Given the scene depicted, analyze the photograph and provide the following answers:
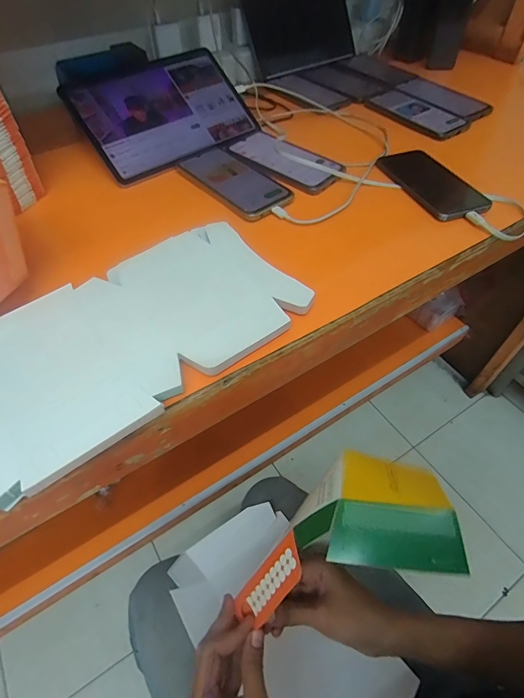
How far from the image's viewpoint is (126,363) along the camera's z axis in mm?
326

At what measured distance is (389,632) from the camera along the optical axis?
1.079 feet

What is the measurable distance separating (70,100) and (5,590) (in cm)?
90.0

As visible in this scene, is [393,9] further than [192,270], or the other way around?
[393,9]

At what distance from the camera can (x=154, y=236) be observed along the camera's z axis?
1.596ft

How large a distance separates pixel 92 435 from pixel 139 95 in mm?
506

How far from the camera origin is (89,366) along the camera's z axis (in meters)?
0.325

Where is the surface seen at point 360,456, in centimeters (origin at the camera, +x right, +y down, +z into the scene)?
(9.9, 10.9, 38.5)

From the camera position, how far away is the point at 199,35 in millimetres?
685

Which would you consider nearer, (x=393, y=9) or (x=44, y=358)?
(x=44, y=358)

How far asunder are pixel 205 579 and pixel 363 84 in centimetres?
87.7

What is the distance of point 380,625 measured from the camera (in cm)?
33.0

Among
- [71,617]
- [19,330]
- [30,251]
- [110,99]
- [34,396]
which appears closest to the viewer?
[34,396]

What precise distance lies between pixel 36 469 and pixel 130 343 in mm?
123

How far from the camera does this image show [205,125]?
1.876ft

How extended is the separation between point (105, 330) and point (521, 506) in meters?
1.172

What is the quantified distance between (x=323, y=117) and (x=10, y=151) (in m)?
0.470

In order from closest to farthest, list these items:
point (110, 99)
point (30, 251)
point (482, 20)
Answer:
1. point (30, 251)
2. point (110, 99)
3. point (482, 20)

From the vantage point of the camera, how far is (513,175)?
1032 millimetres

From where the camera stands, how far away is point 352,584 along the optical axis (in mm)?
348

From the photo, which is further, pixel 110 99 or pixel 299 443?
pixel 299 443

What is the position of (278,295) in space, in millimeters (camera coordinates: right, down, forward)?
(17, -53, 374)

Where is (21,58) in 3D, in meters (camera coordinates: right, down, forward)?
(-0.408, -0.493, 0.644)
